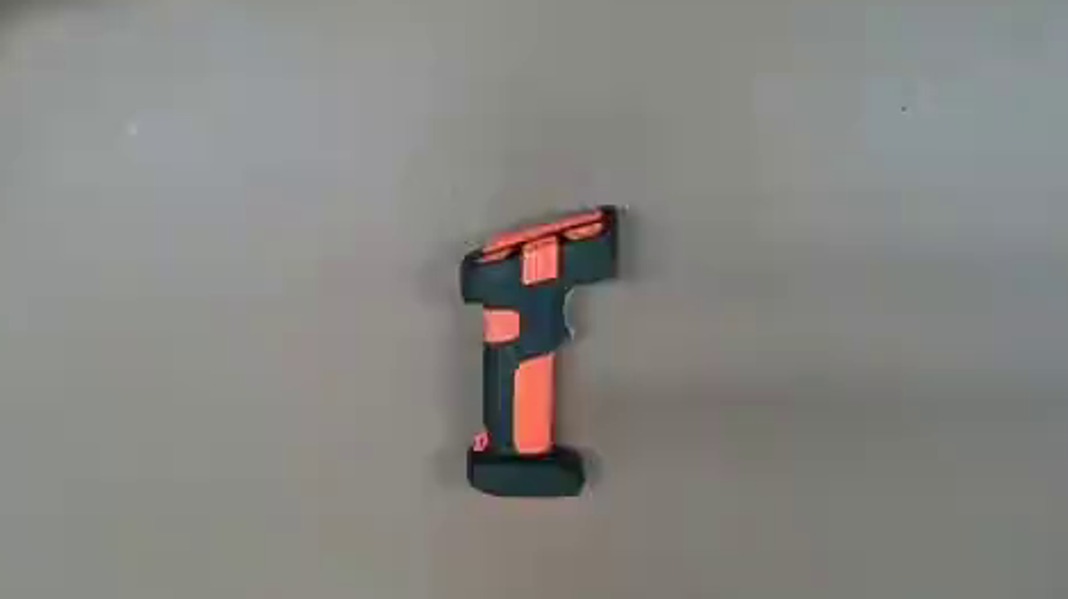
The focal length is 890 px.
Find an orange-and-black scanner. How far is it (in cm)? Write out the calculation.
Pixel: (531, 356)
Edge pixels: (539, 222), (539, 497)
Size in pixels = 497 − 222 = 275 px
True size ≈ 18.6 cm
Depth = focal length × true size ÷ size in pixels = 890 × 18.6 ÷ 275 = 60.2 cm
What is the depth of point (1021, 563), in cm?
62.5
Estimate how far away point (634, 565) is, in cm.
63.5
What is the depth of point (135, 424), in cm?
62.9
